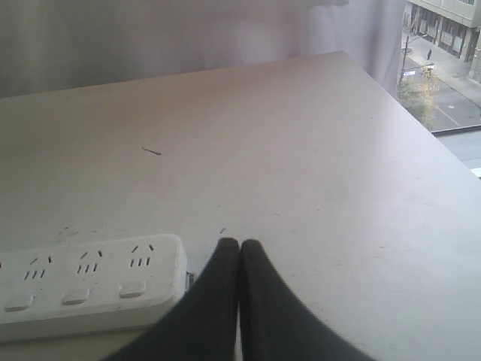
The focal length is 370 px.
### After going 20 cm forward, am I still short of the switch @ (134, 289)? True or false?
false

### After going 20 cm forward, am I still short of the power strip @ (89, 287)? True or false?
false

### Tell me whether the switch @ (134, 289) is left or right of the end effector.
I'd say left.

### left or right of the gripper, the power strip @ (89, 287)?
Left, as far as I can tell.

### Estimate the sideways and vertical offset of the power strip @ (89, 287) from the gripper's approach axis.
It's 11.1 cm left and 11.3 cm down.

